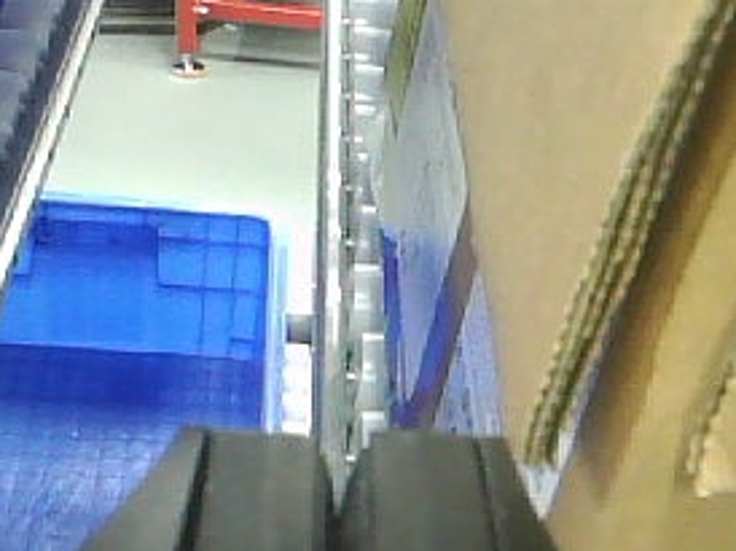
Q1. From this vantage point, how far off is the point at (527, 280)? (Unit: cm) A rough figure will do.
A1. 20 centimetres

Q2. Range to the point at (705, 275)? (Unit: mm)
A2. 162 millimetres

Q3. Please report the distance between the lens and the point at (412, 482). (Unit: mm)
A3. 101 millimetres

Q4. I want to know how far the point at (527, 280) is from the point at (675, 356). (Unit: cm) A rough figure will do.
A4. 4 centimetres

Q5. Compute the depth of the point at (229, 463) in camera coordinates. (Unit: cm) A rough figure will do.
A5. 10 centimetres

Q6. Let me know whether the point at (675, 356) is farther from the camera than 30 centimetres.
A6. nope

